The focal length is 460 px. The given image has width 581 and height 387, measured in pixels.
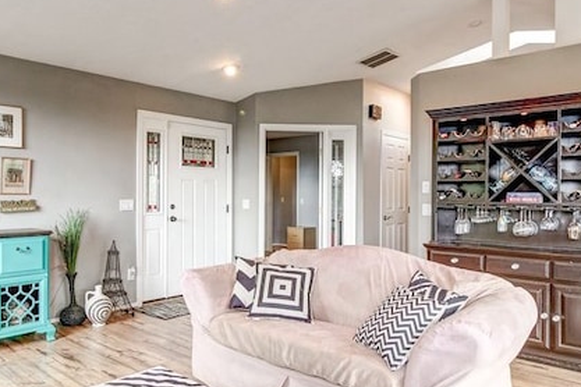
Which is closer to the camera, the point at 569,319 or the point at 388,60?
the point at 569,319

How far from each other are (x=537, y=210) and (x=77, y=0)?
12.8 ft

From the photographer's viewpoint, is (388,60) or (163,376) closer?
(163,376)

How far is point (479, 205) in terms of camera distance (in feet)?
13.5

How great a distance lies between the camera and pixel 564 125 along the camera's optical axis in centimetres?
379

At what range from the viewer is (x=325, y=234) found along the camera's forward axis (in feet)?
19.4

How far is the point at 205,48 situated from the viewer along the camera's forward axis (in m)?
4.26

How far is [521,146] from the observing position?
409 centimetres

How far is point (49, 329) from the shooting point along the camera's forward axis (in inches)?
148

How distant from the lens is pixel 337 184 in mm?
5866

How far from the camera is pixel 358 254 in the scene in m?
3.06

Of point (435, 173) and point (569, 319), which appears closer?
point (569, 319)

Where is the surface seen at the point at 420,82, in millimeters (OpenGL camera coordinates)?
(1245, 1082, -4668)

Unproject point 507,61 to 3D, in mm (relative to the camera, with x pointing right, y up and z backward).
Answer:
(1847, 1133, -4185)

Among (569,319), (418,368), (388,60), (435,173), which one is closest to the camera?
(418,368)

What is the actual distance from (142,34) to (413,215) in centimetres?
303

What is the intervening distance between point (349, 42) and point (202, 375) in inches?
128

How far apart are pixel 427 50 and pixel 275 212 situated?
5.11m

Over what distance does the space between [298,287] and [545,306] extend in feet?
6.39

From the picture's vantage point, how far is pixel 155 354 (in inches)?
140

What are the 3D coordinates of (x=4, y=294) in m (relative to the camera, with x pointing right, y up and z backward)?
(-2.30, -0.81, -3.54)

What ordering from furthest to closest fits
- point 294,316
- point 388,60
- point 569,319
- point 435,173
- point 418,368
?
1. point 388,60
2. point 435,173
3. point 569,319
4. point 294,316
5. point 418,368

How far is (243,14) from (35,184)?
244cm
